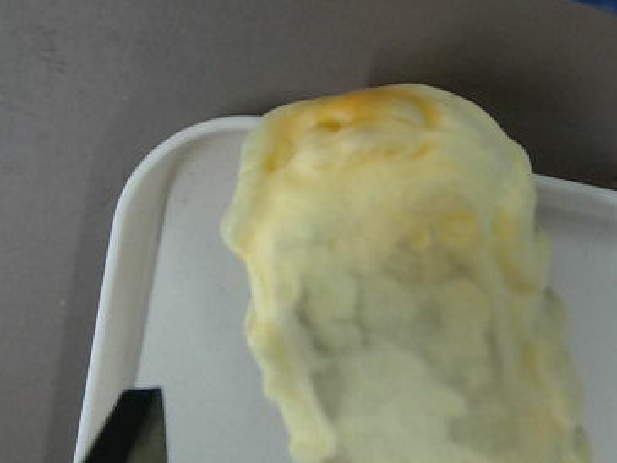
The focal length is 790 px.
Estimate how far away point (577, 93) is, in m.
0.20
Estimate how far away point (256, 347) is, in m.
0.17
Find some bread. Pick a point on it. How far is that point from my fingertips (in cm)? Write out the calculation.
Where the fingertips would meet: pixel (399, 401), depth ≈ 16.0 cm
Bread: pixel (408, 316), depth ≈ 15.9 cm
Ahead = object depth − fingertip depth = 15.9 − 16.0 = -0.1 cm
Right of the fingertips ≈ 0.2 cm
Down from the fingertips ≈ -1.7 cm
Straight-line distance = √(ahead² + right² + down²) = √((-0.1)² + 0.2² + (-1.7)²) = 1.7 cm
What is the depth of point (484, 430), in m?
0.16
